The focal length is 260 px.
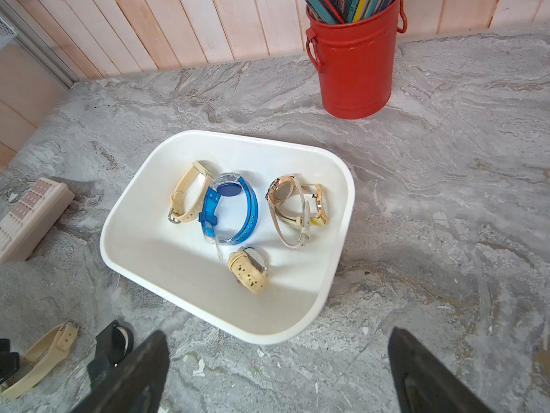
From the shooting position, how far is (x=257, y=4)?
43.2 cm

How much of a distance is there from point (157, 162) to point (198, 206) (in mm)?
70

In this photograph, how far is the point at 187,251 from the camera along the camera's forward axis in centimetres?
31.5

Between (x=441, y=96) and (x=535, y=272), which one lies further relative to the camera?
(x=441, y=96)

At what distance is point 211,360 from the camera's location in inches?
10.03

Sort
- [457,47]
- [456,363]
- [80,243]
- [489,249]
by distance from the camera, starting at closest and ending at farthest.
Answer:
1. [456,363]
2. [489,249]
3. [457,47]
4. [80,243]

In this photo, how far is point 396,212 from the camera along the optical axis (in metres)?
0.262

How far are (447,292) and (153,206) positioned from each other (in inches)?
12.74

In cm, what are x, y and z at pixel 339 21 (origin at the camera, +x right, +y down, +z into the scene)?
(6.4, -17.0, 24.8)

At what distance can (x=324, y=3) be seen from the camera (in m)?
0.230

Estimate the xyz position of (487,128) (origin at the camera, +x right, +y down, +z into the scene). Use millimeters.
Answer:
(234, -80, 274)

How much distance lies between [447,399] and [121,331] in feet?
1.057

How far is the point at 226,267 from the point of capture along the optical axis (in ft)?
0.953

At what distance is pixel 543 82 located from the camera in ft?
0.916

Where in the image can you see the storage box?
[207,303]

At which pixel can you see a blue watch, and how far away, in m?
[231,211], 0.325 m

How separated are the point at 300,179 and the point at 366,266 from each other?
0.110 metres

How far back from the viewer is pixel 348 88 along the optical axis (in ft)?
0.982

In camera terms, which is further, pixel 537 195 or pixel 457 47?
pixel 457 47
